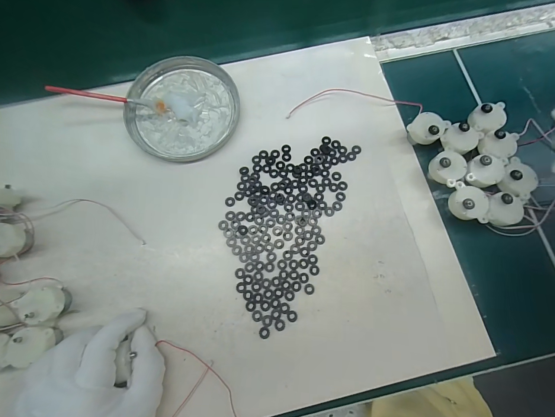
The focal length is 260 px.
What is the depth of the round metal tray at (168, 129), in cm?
30.2
